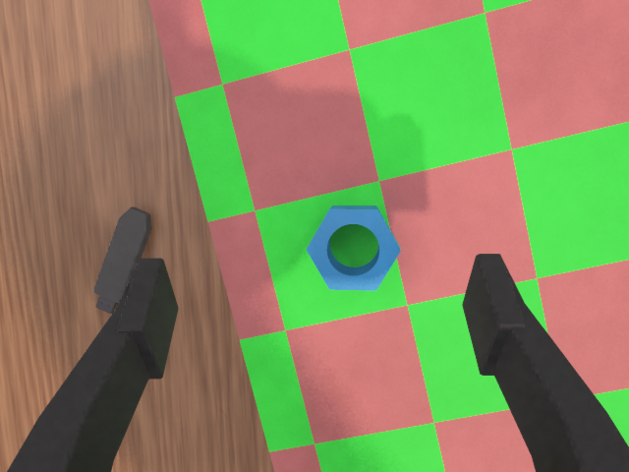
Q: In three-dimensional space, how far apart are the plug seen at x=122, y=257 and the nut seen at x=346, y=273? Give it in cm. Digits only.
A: 9.7
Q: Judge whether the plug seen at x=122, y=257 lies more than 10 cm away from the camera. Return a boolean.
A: True
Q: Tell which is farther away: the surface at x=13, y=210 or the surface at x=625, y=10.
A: surface at x=13, y=210
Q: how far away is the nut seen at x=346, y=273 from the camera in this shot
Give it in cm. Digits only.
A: 21.2
